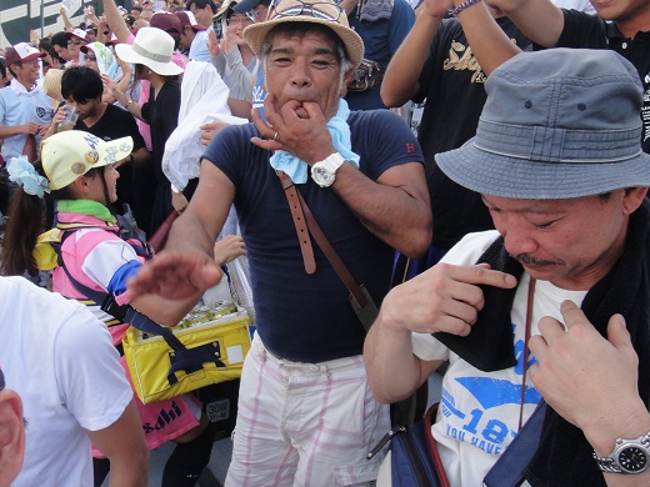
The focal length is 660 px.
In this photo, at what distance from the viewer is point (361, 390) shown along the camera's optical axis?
7.15 ft

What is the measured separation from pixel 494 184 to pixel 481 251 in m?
0.38

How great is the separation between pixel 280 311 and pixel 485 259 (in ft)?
2.65

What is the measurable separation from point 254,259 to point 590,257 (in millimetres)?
1196

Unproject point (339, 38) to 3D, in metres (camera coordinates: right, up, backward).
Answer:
(0.05, 0.71, -2.26)

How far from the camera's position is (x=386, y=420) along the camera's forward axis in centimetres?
224

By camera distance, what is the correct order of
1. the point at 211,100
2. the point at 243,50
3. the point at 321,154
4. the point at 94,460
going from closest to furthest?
the point at 321,154
the point at 94,460
the point at 211,100
the point at 243,50

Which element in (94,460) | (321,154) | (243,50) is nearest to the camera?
(321,154)

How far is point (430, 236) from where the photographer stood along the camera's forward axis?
216 centimetres

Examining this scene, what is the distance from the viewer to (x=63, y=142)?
2986mm

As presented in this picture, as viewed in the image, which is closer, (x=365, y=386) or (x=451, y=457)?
(x=451, y=457)

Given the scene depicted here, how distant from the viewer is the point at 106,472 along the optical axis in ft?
9.12

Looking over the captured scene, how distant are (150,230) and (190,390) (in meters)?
2.82

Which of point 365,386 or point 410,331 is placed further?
point 365,386

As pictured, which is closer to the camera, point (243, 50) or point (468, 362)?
point (468, 362)

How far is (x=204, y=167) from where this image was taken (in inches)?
86.7

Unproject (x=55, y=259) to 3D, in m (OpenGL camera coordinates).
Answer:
(-1.20, -0.07, -2.94)

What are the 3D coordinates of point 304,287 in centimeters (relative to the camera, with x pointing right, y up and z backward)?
(-7, -14, -217)

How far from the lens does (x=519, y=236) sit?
1391 millimetres

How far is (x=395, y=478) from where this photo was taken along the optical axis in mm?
1641

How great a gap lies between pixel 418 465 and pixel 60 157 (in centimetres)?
215

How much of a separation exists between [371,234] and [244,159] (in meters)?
0.49

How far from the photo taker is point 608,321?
4.28 ft
